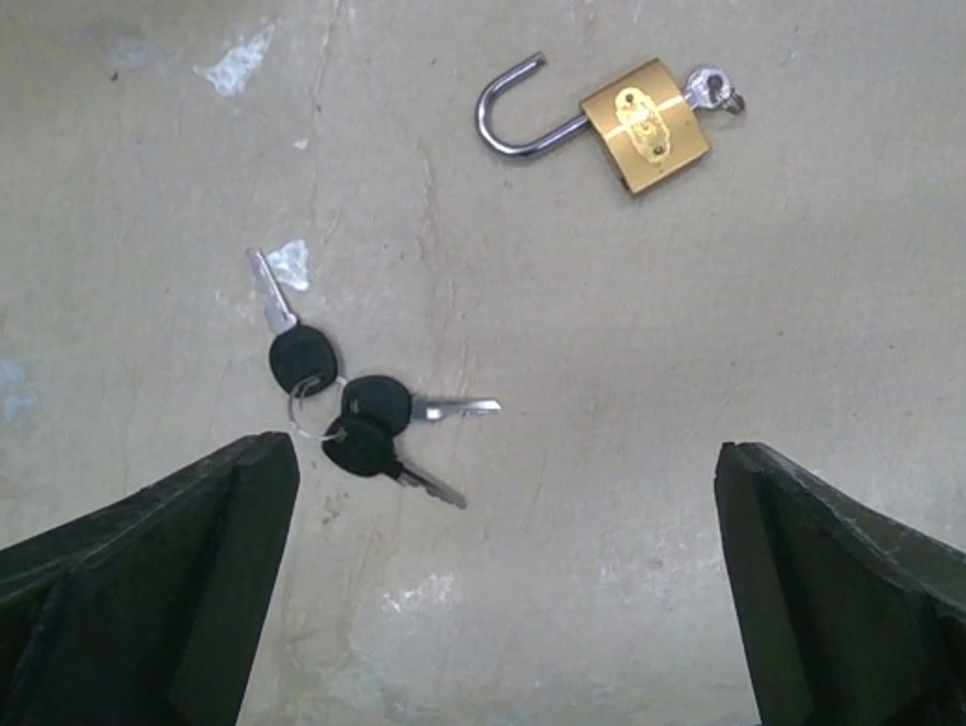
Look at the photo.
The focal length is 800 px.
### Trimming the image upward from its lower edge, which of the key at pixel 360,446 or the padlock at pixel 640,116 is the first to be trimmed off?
The key

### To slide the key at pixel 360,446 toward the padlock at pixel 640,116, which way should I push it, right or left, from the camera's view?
Right

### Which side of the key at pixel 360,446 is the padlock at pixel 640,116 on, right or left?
Right

